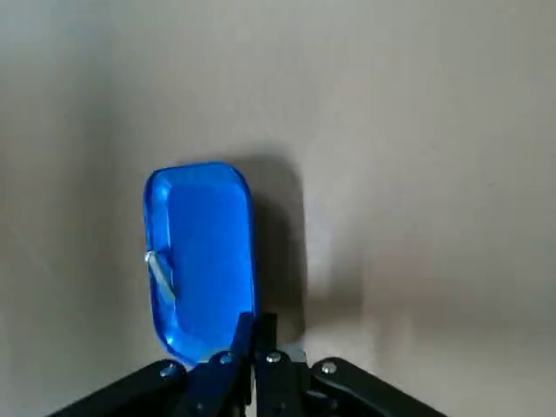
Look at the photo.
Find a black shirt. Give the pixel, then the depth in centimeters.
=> Not visible.
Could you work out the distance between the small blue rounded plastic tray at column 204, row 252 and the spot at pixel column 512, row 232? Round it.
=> 13 cm.
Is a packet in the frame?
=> No.
